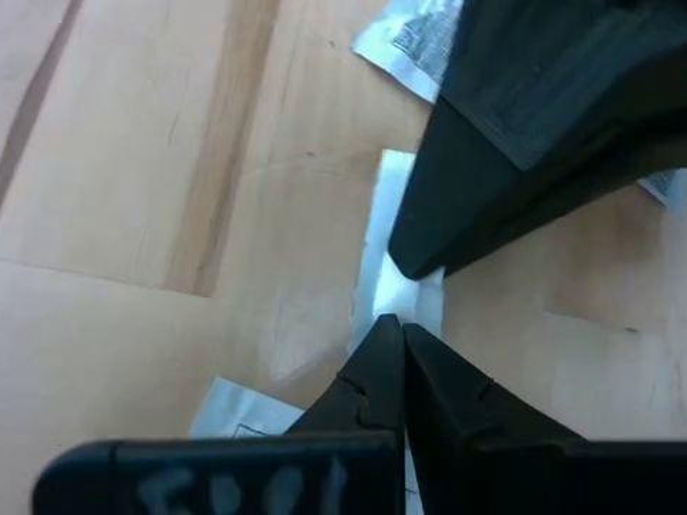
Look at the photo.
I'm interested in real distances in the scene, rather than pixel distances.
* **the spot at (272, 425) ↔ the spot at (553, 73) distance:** 0.083 m
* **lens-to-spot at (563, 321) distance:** 0.124 m
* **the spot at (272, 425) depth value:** 0.097 m
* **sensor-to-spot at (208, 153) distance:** 0.107 m
